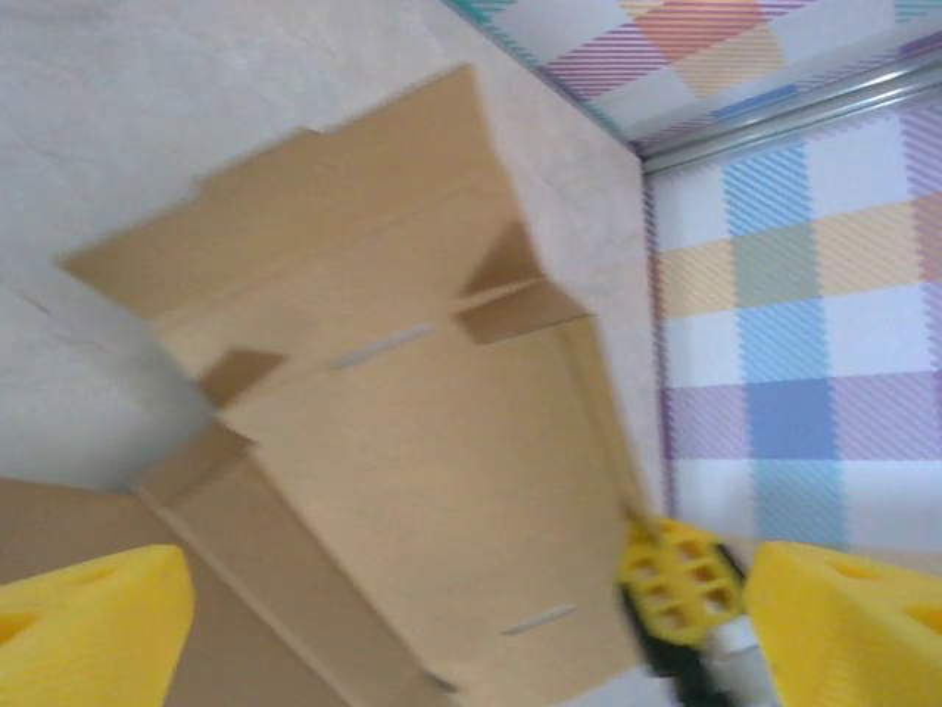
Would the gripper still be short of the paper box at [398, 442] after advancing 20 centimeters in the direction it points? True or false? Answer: false
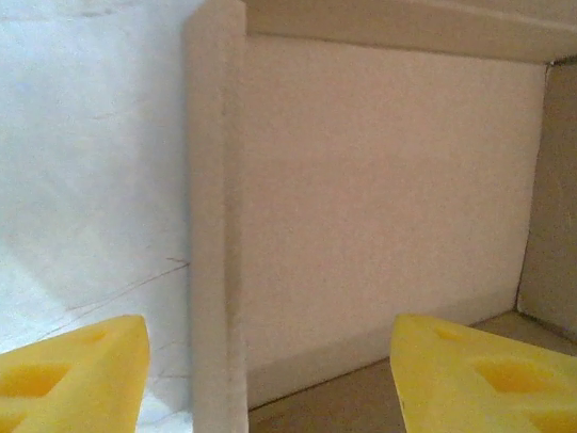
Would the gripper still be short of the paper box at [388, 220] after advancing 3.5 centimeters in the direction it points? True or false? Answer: true
